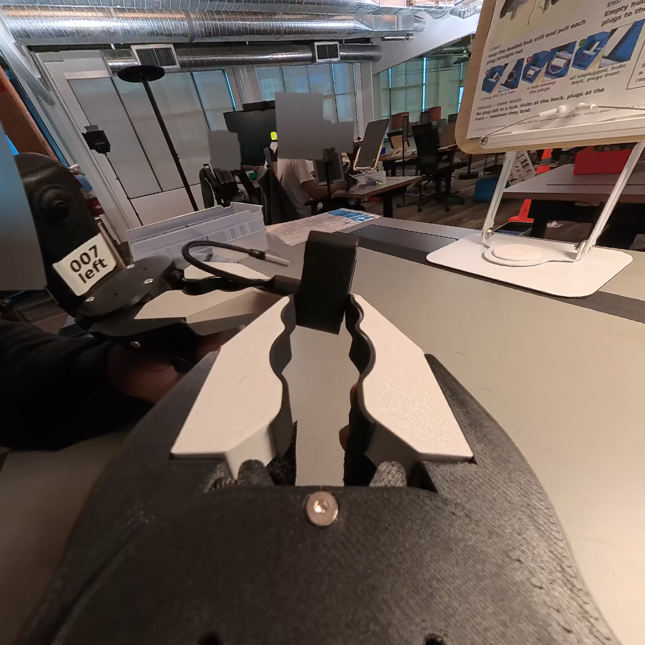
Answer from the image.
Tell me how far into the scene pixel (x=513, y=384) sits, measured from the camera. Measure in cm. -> 23.3 cm
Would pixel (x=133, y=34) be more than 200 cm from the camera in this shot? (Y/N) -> Y
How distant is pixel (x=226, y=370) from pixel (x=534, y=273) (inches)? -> 17.1 in
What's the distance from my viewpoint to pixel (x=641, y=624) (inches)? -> 4.7 in
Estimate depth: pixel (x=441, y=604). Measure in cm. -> 4.0 cm
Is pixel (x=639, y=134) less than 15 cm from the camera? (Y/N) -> N
